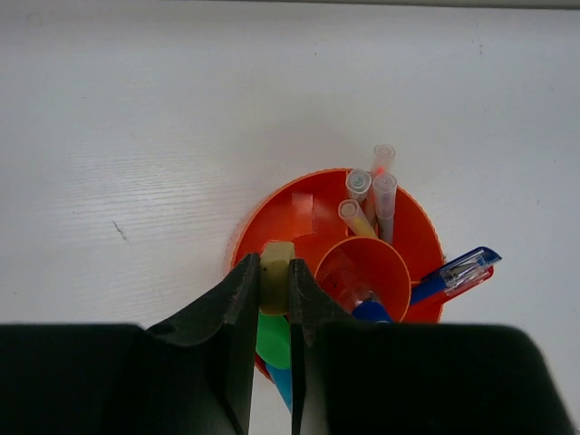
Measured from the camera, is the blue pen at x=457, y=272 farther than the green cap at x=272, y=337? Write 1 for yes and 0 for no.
1
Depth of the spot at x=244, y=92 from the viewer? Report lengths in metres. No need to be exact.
0.31 m
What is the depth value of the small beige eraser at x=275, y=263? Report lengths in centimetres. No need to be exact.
14 cm
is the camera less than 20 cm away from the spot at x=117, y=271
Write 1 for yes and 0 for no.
0
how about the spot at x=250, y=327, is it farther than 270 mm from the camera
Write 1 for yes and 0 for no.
0
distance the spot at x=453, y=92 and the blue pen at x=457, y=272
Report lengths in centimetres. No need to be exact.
22 cm
